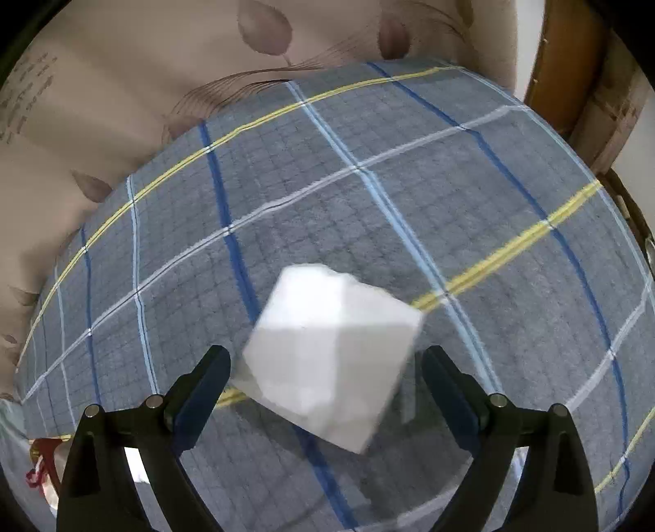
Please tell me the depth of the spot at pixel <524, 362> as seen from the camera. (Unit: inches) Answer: Around 4.1 inches.
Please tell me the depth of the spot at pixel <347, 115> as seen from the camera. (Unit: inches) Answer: Around 7.6 inches.
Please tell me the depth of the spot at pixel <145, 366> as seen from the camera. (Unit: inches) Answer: Around 6.0 inches.
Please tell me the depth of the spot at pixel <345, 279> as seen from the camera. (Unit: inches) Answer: Around 4.7 inches.
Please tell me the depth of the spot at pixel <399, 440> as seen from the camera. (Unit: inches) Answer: Around 4.2 inches.
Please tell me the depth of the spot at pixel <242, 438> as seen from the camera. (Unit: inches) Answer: Around 4.8 inches.
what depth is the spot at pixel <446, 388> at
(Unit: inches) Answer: 3.2 inches, roughly.
